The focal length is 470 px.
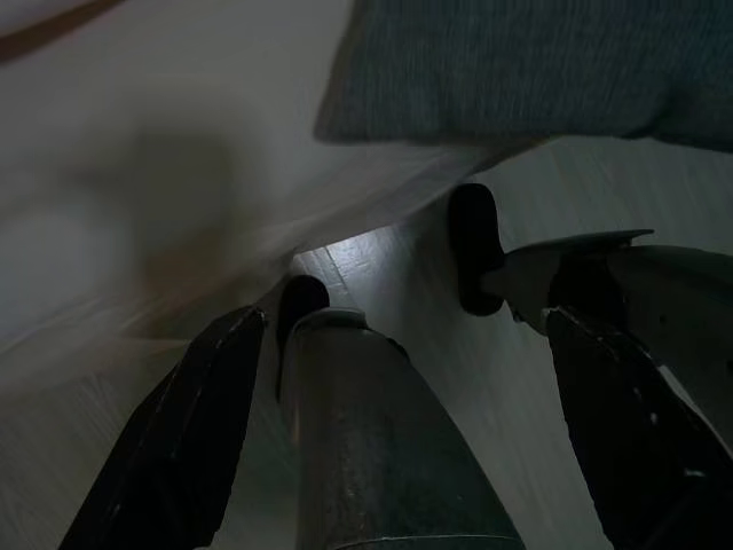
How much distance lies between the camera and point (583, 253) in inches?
13.39

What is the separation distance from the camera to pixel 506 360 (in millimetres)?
684

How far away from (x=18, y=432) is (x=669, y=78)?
0.717 meters

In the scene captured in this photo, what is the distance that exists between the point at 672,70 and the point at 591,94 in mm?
26

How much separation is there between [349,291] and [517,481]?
386 millimetres

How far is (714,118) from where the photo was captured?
167 mm

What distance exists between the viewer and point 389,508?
0.143 m

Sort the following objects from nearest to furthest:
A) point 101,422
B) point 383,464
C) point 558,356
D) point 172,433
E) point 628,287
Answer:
1. point 172,433
2. point 558,356
3. point 383,464
4. point 628,287
5. point 101,422

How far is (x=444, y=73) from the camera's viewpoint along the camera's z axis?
6.47 inches

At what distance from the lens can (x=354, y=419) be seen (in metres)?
0.184

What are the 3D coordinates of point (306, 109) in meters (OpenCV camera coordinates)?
(-0.024, -0.062, 0.175)

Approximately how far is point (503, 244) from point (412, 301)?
15.2cm

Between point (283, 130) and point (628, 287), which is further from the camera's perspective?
point (628, 287)

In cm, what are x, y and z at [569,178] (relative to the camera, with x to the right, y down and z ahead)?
(28.7, -13.7, 66.9)

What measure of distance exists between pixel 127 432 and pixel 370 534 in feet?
0.293

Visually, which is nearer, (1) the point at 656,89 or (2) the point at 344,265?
(1) the point at 656,89

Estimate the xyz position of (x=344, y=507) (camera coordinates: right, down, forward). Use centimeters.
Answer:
(-0.8, 7.4, 14.6)

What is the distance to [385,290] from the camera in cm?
65.0

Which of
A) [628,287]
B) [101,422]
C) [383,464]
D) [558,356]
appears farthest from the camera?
[101,422]

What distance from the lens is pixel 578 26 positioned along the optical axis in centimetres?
15.6

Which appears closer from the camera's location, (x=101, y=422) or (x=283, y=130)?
(x=283, y=130)

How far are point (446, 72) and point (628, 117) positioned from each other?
73mm

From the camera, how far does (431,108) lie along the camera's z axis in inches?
6.78
